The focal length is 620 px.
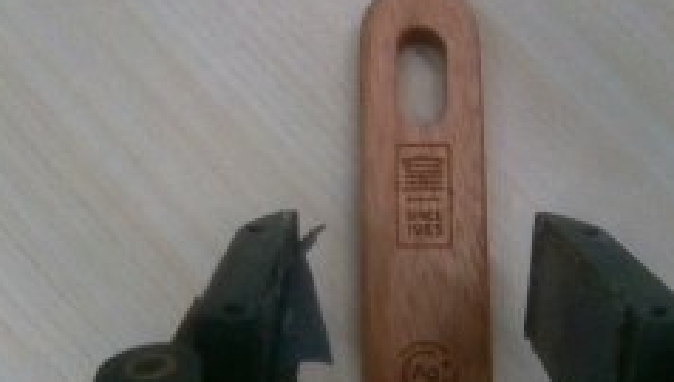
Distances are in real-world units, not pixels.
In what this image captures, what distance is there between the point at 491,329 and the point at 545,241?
3.7 centimetres

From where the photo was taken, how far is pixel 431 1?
126 mm

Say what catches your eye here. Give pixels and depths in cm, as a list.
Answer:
- wooden spatula [423, 230]: 11.8 cm

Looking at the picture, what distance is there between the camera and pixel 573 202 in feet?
0.417

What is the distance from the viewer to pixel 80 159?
13.1cm

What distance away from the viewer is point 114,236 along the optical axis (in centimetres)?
12.9

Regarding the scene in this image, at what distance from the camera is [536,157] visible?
129 mm

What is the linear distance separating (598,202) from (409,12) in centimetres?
5.6

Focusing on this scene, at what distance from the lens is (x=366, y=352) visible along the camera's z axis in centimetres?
11.7

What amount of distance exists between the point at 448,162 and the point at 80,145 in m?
0.077

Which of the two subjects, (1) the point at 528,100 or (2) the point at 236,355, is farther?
(1) the point at 528,100

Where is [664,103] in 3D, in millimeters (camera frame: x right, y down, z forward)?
(70, -19, 129)

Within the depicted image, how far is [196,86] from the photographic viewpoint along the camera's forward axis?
132 millimetres

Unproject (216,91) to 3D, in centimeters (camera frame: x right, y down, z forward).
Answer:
(-2.5, -2.1, 13.2)

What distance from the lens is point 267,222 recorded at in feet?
0.321

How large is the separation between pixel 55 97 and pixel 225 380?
0.289 ft

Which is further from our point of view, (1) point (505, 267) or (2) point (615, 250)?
(1) point (505, 267)
